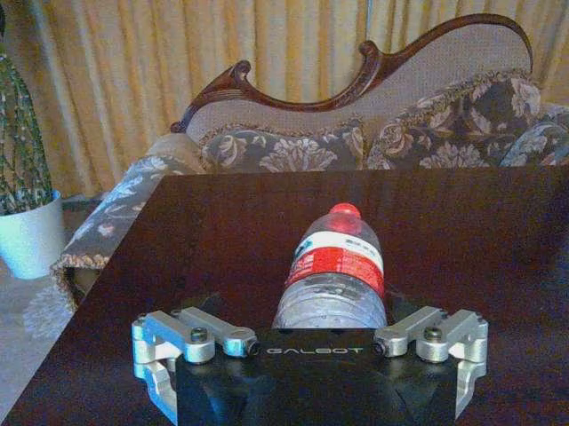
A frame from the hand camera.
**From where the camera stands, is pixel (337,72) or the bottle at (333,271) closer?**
the bottle at (333,271)

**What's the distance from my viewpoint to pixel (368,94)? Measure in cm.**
162.4 centimeters

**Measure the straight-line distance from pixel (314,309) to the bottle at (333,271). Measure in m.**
0.032 meters

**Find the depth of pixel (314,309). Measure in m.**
0.190 meters

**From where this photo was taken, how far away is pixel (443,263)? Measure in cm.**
32.8 centimeters

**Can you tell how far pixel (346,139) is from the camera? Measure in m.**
1.470 meters

